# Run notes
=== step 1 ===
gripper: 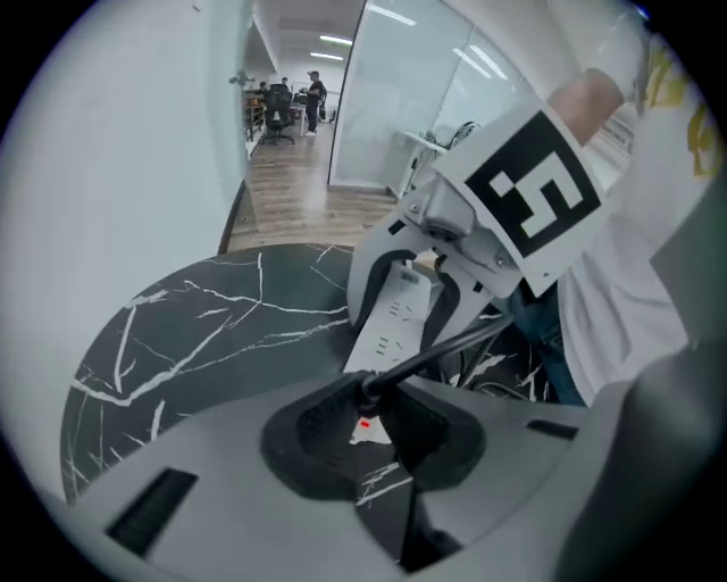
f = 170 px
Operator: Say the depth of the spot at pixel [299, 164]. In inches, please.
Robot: 77.6 inches.
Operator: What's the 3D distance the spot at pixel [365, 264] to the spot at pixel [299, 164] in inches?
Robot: 105.8 inches.
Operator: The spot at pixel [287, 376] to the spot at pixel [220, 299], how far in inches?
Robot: 4.3 inches.
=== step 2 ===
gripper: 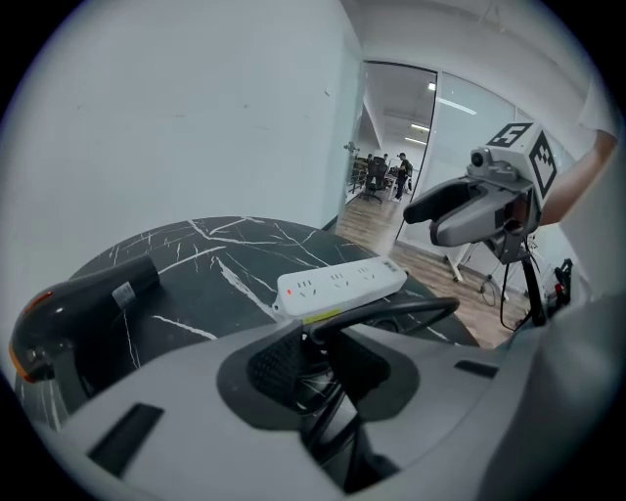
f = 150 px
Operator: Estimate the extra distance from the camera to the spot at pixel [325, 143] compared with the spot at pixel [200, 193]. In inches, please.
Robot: 24.9 inches.
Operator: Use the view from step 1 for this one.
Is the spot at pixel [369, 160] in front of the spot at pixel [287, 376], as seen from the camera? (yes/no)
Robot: No.
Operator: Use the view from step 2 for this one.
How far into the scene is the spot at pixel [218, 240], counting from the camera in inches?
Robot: 10.2 inches.
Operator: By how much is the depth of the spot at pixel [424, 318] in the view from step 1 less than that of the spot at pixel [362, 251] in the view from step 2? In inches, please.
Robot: 4.6 inches.
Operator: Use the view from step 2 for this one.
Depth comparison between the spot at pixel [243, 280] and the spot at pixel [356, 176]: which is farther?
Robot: The spot at pixel [356, 176].
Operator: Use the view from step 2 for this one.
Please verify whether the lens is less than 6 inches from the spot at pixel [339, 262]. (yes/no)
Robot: No.
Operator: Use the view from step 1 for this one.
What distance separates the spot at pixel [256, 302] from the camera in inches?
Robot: 6.4 inches.
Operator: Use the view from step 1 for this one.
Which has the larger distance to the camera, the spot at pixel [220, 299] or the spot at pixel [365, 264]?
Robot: The spot at pixel [220, 299].
